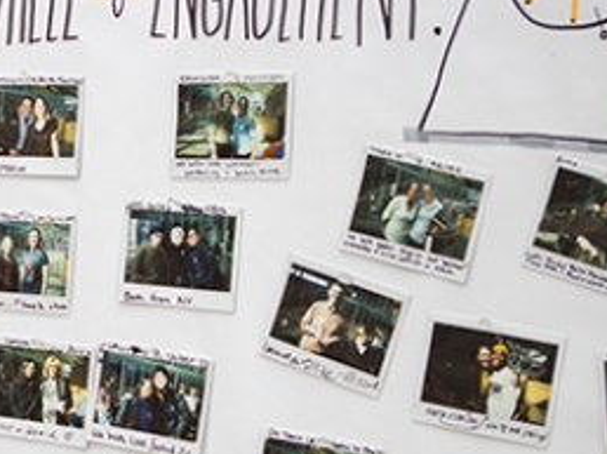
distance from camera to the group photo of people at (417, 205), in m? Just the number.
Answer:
1.82
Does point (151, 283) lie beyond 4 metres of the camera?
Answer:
Nope
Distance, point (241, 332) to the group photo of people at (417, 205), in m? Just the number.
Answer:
0.18
